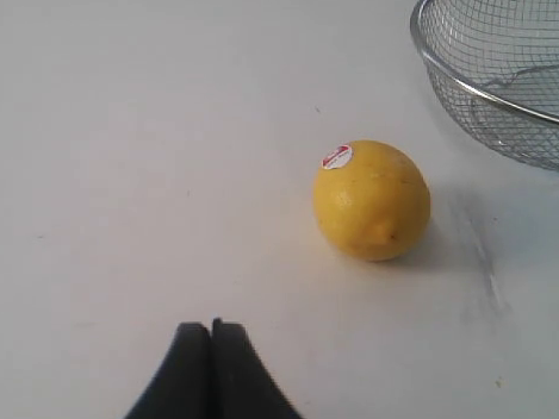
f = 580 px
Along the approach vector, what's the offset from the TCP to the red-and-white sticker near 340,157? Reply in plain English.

Around 17.6 cm forward.

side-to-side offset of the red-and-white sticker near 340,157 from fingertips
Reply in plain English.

6.5 cm right or so.

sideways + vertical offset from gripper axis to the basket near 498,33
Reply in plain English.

Slide 21.0 cm right and 4.1 cm up.

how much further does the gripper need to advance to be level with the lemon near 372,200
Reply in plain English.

Around 14.9 cm forward.

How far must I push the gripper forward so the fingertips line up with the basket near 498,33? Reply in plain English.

Looks like 33.9 cm.

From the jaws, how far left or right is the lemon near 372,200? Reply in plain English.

Approximately 7.5 cm right.

